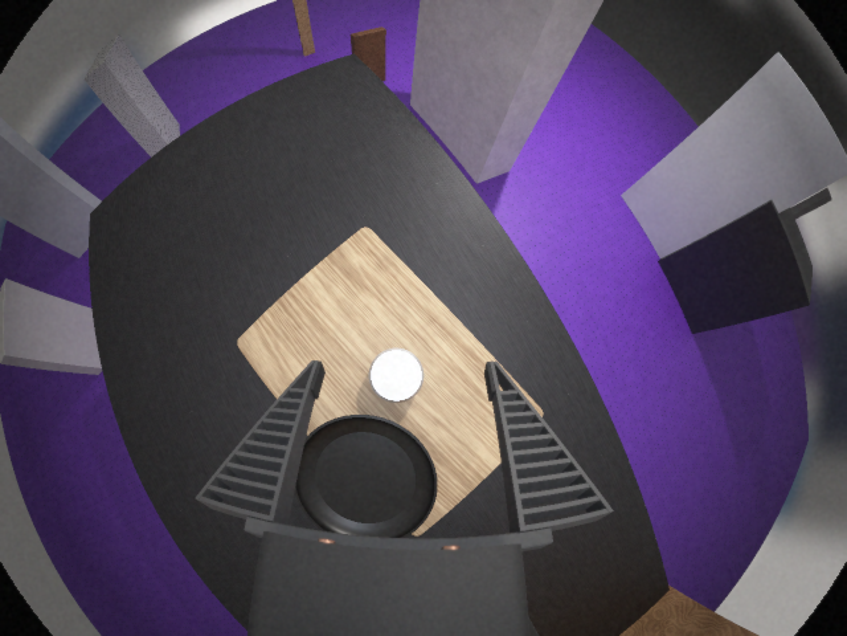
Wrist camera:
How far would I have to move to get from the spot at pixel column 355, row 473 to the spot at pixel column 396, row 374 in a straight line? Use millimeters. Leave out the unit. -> 185
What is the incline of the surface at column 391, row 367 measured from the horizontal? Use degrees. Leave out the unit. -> 0
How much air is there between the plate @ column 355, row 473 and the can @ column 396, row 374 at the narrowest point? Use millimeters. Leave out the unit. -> 26
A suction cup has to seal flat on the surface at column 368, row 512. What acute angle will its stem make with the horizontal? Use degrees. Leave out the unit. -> 90
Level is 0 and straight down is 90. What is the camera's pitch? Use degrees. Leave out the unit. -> 78
